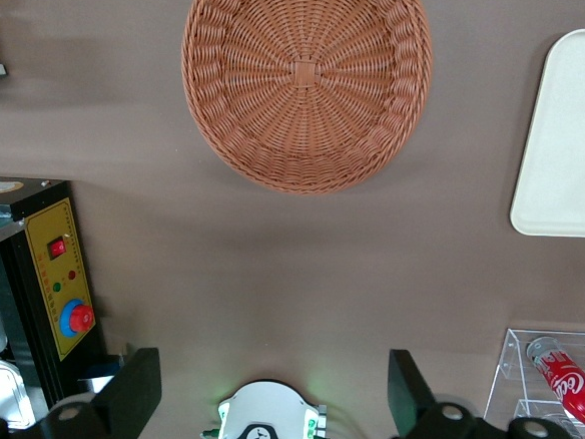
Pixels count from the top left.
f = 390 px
Measured from the camera, the tray near column 574, row 135 is 0.498 m away.
From the camera's viewpoint, the closer of the spot at pixel column 84, row 384 and the spot at pixel column 245, row 104 is the spot at pixel column 245, row 104.
The range from the camera to the spot at pixel column 358, row 72 is 0.491 m.
The distance of the tray near column 574, row 135 from the basket near column 306, row 80 is about 0.360 m.
The distance from the camera to the basket near column 306, row 80 exceeds that to the spot at pixel column 404, row 391 by 0.381 m.
In this image, the depth of the spot at pixel column 6, row 305 is roughly 0.528 m.
In this image, the depth of the spot at pixel column 570, row 57 is roughly 0.465 m.
The spot at pixel column 453, row 139 appears at a camera distance of 0.518 m.
